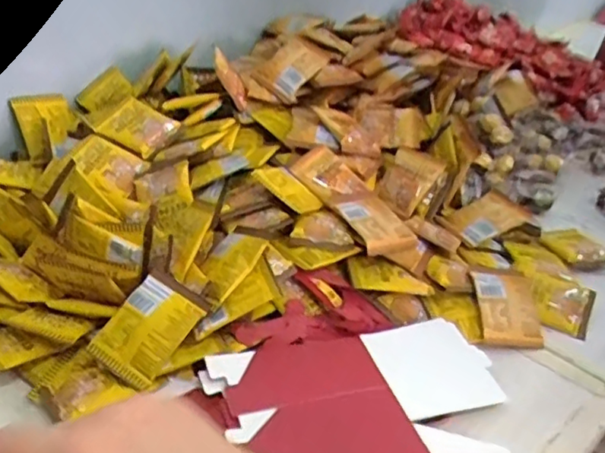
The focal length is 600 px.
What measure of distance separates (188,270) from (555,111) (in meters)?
0.825

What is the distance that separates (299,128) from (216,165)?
5.93 inches

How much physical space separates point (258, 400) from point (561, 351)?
326 millimetres

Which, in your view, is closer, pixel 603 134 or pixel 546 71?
pixel 603 134

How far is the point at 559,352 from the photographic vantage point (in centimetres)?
61.8

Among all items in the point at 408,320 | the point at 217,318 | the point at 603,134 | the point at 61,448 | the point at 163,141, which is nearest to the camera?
the point at 61,448

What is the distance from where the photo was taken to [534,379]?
0.578 metres

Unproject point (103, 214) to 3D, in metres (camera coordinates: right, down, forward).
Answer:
(-0.203, -0.012, 0.616)

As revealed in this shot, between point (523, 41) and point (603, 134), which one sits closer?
point (603, 134)

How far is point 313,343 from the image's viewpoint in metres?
0.566

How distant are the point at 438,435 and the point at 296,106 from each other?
0.477 meters

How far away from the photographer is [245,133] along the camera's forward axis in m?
0.778

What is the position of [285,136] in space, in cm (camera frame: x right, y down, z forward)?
(-2.2, -11.5, 76.8)

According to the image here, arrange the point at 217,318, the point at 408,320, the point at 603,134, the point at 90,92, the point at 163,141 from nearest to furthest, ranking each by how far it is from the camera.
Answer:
the point at 217,318
the point at 408,320
the point at 163,141
the point at 90,92
the point at 603,134

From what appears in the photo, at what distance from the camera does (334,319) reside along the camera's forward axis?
606mm

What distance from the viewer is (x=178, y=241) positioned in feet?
1.951

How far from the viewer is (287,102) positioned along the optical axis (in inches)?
32.24

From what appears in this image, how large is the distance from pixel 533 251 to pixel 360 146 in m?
0.254

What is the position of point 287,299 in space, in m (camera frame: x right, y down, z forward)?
(-0.015, 0.076, 0.622)

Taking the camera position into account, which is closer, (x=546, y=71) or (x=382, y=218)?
(x=382, y=218)

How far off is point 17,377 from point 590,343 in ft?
1.879

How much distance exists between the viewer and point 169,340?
521 mm

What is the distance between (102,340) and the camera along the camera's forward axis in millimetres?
527
